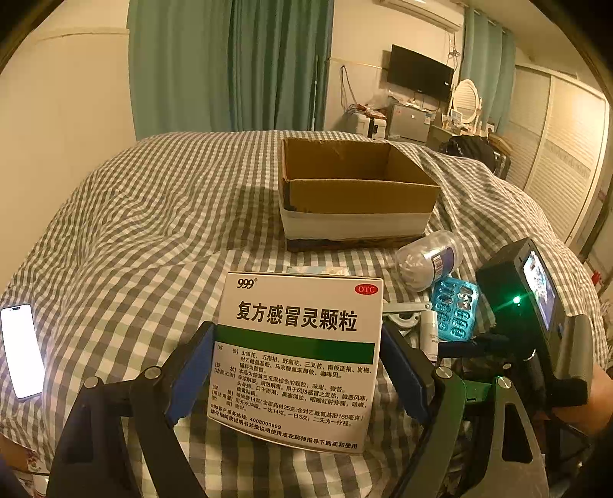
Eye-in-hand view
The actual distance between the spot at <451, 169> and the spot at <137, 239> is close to 0.759 metres.
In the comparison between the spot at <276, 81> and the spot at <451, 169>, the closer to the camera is the spot at <451, 169>.
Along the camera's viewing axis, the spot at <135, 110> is 0.603 metres out.
